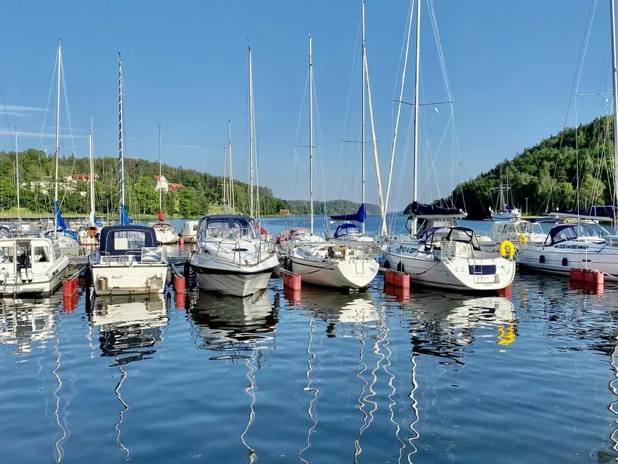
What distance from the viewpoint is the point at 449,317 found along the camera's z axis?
19406mm

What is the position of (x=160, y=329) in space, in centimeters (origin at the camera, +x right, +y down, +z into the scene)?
(-446, 293, 1703)

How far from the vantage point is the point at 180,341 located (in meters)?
15.5

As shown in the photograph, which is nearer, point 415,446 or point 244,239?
point 415,446

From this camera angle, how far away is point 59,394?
10.7 metres

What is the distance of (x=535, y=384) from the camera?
11.7 m

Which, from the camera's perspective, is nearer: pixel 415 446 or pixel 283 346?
pixel 415 446

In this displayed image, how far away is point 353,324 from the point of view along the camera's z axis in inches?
715

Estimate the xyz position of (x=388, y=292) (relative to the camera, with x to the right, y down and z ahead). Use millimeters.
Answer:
(3484, 2643, 25264)

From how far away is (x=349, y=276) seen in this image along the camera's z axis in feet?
80.9

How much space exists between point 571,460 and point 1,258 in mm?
21458

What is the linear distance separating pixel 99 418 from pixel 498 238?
115ft

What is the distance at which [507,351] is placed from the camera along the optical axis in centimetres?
1451

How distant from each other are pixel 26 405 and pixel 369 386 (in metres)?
6.42

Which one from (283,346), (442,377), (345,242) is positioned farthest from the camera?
(345,242)

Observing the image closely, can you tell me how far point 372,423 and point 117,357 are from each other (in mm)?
6952

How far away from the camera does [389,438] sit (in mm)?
8823

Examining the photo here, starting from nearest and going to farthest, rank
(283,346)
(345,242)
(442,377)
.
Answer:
1. (442,377)
2. (283,346)
3. (345,242)

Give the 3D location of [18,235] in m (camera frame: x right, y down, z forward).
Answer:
(-19.25, 0.23, 37.16)

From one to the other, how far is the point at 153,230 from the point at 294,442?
1801 centimetres

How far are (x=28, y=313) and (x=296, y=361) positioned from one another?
10793mm

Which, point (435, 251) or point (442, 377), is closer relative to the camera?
point (442, 377)

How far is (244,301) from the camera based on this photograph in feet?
74.4
